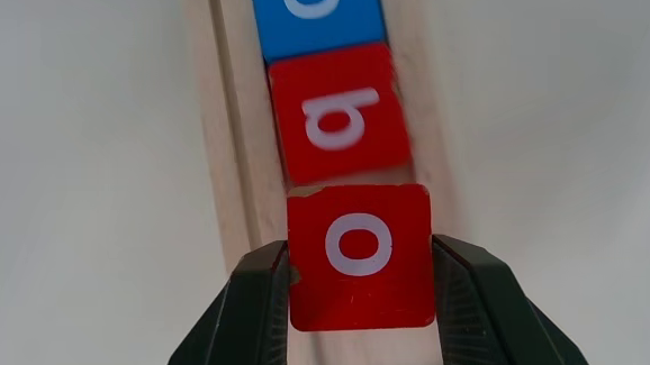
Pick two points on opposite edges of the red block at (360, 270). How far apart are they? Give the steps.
True size ≈ 3.1 cm
Edges: (357, 185), (363, 328)
Size in pixels = √((363 − 357)² + (328 − 185)²) = 143 px
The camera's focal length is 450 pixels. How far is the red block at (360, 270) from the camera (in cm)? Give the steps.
Distance = focal length × true size / size in pixels = 450 × 3.1 / 143 = 9.8 cm
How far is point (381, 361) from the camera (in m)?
0.125
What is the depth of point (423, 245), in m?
0.097
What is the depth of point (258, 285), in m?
0.074
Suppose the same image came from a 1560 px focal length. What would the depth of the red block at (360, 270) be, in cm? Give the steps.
Distance = focal length × true size / size in pixels = 1560 × 3.1 / 143 = 33.8 cm
